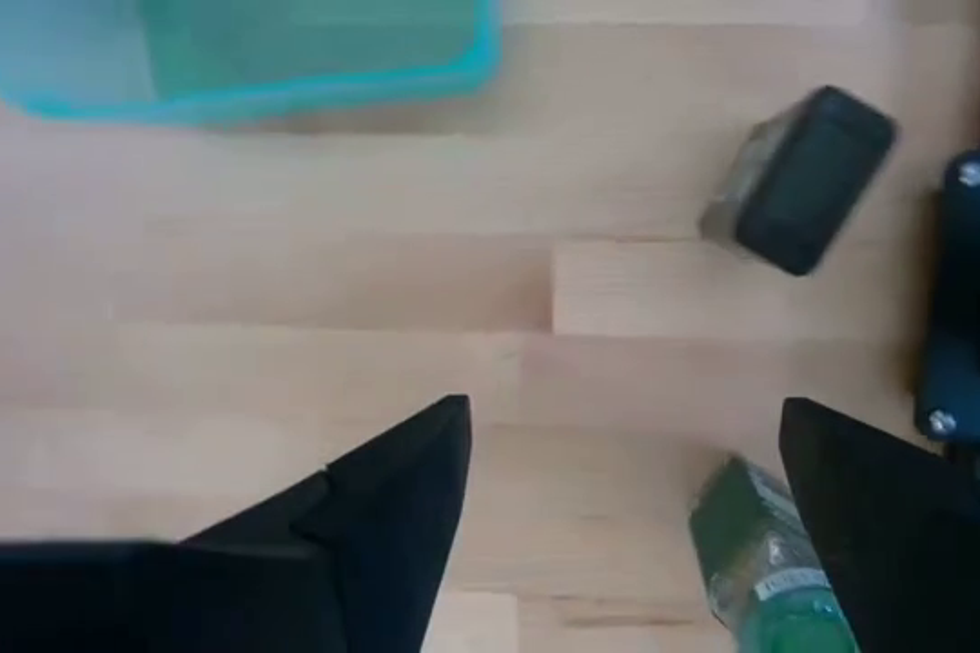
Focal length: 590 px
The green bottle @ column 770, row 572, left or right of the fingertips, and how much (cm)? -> 6 cm right
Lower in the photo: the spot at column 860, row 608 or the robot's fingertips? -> the spot at column 860, row 608
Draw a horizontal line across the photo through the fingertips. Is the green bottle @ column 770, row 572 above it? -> no
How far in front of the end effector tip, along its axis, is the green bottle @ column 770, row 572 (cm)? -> around 7 cm
